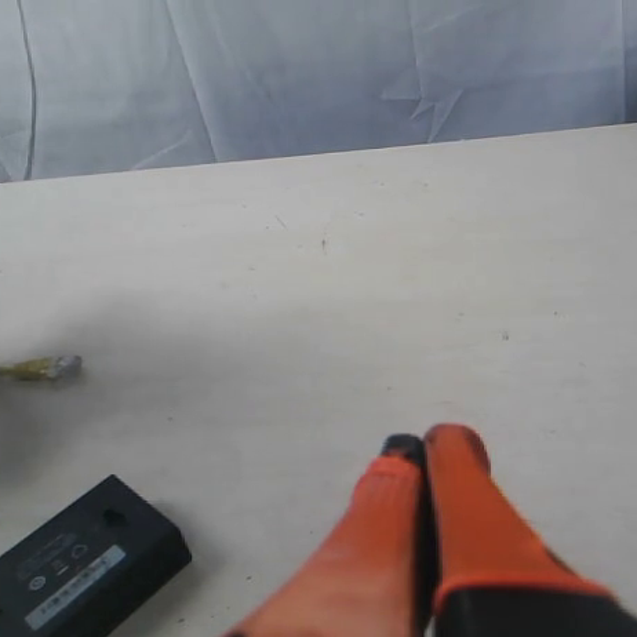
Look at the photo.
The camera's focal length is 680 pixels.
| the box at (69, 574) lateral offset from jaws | left: 14.3 cm |
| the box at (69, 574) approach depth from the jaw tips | 12.5 cm |
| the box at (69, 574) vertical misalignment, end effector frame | down: 12.9 cm |
